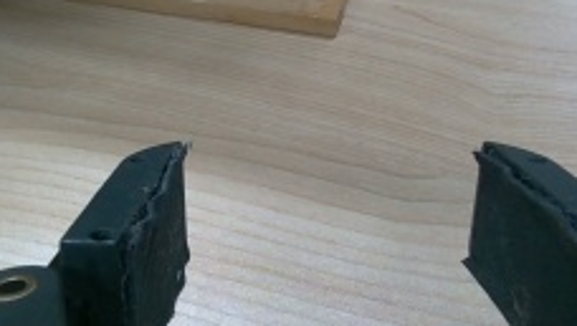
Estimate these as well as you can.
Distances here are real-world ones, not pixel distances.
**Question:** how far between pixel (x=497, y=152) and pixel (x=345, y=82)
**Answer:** About 0.128 metres.

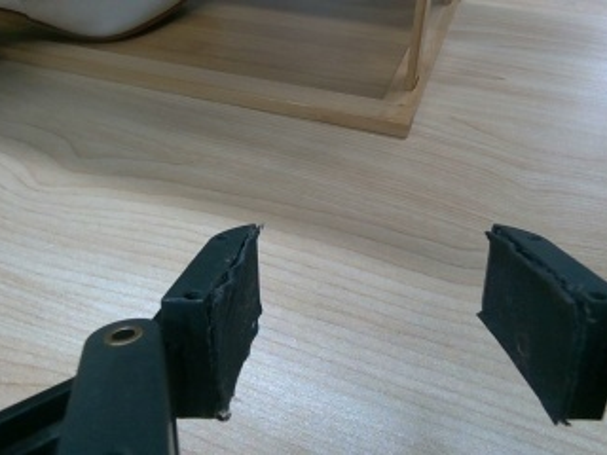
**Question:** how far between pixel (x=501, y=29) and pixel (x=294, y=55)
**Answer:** About 0.164 metres.

